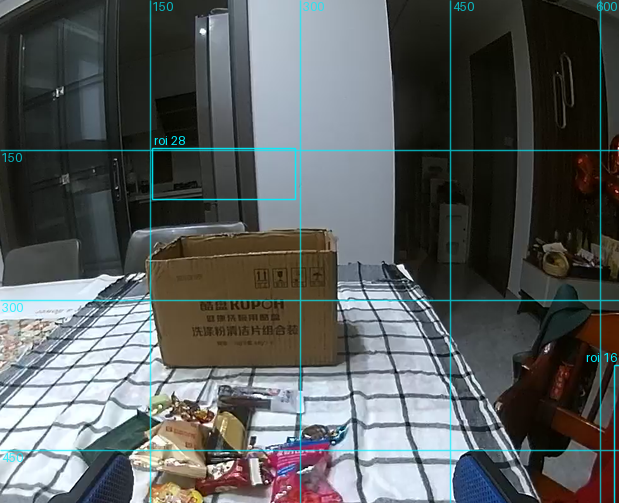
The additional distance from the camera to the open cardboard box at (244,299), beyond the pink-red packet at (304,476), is 18.4 centimeters.
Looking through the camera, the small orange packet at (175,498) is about 24.7 centimeters away.
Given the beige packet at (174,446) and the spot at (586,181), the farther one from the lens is the spot at (586,181).
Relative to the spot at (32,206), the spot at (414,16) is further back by 112.8 centimeters.
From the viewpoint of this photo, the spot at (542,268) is 216.2 centimeters away.
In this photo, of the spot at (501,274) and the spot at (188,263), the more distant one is the spot at (501,274).
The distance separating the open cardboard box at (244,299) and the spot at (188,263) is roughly 7.9 centimeters.
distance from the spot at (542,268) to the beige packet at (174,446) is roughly 245.8 centimeters
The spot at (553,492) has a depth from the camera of 47.2 centimeters.
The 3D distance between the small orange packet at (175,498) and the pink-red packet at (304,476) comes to 10.7 centimeters.
